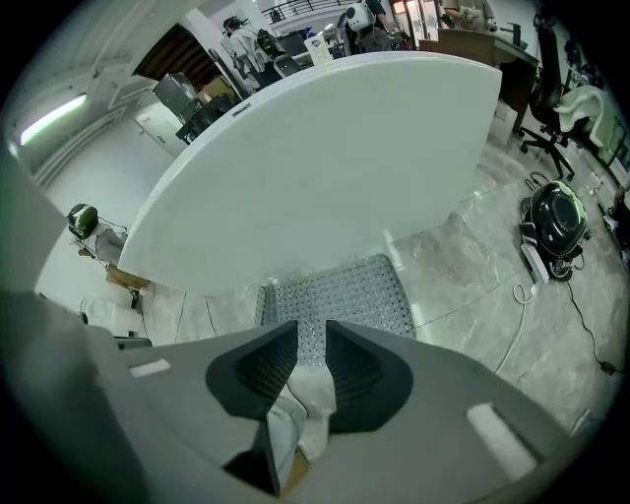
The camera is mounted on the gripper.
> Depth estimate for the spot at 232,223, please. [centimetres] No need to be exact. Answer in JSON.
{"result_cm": 33}
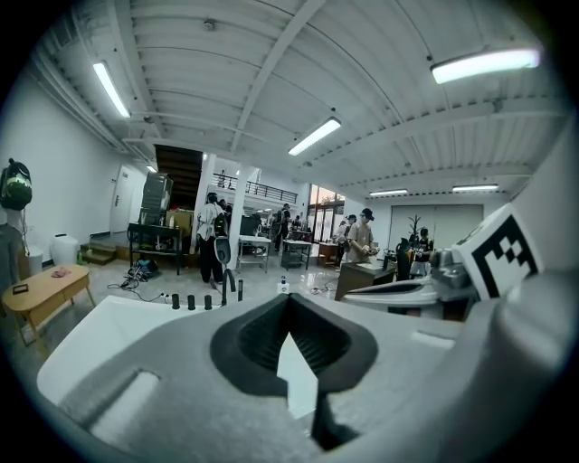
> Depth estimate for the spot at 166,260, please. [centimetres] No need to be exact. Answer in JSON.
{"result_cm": 229}
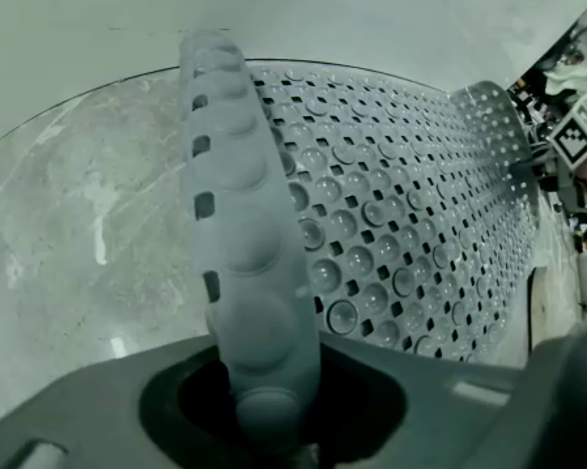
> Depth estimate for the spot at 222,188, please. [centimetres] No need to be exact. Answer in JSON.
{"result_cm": 7}
